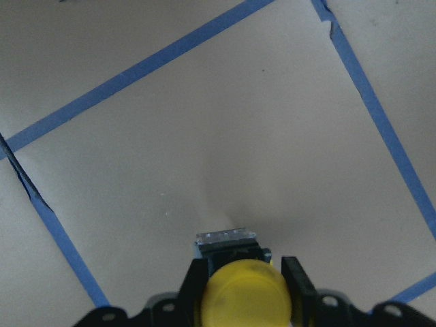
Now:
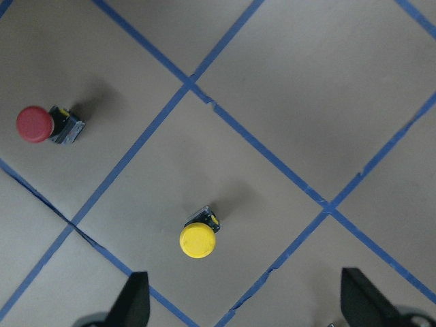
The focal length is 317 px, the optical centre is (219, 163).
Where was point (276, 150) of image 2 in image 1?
[408, 142]
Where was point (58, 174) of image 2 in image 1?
[15, 47]
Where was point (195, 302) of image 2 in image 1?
out of view
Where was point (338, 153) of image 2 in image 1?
out of view
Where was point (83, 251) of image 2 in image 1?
[9, 202]
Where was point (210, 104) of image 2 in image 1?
[328, 24]
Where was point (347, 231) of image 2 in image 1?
out of view
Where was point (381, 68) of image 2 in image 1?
out of view
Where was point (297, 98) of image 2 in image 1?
out of view
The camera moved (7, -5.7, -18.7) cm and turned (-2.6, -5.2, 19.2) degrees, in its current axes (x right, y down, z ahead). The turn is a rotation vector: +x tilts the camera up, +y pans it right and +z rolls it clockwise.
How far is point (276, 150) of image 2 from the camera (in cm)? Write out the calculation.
Same point in image 1: (408, 142)
Lens distortion: small
Without the rotation = (408, 142) rotated by (2.6, 5.2, -19.2) degrees = (429, 56)
Parallax in x = 429 - 276 = 153 px
Pixels from centre = 429 - 219 = 210 px
Depth = (focal length * move right - pixels from centre * move ahead) / parallax = (317 * 7 - 210 * (-18.7)) / 153 = (2219 - (-3927)) / 153 = 6146 / 153 = 40.2 cm
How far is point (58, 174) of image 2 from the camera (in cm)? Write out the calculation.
Same point in image 1: (15, 47)
Lens distortion: small
Without the rotation = (15, 47) rotated by (2.6, 5.2, -19.2) degrees = (24, 104)
Parallax in y = 104 - 174 = -70 px
Pixels from centre = 104 - 163 = -59 px
Depth = (focal length * move down - pixels from centre * move ahead) / parallax = (317 * (-5.7) - (-59) * (-18.7)) / (-70) = (-1806.9 - 1103.3) / (-70) = -2910.2 / (-70) = 41.6 cm
